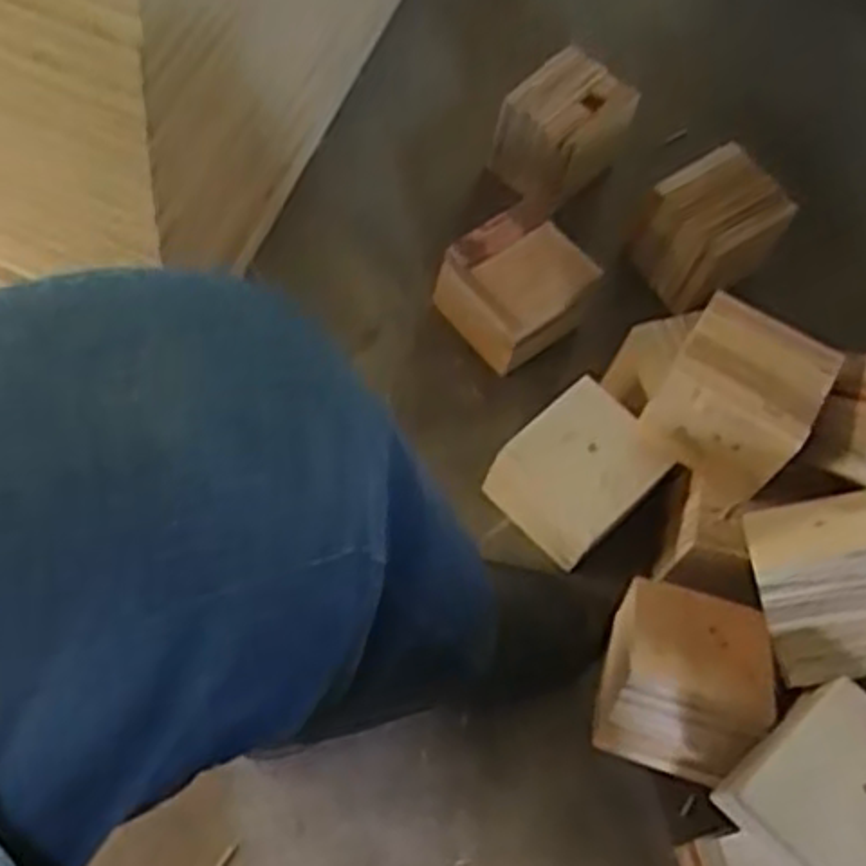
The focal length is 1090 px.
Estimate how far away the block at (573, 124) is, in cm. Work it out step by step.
Opposite edges: (604, 64), (510, 188)
Actual span ≈ 15.1 cm
Apparent span = √((604 − 510)² + (188 − 64)²) = 156 px
Depth = focal length × actual span / apparent span = 1090 × 15.1 / 156 = 105.5 cm
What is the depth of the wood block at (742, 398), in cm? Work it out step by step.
Opposite edges: (808, 336), (714, 499)
Actual span ≈ 13.2 cm
Apparent span = √((808 − 714)² + (499 − 336)²) = 188 px
Depth = focal length × actual span / apparent span = 1090 × 13.2 / 188 = 76.5 cm
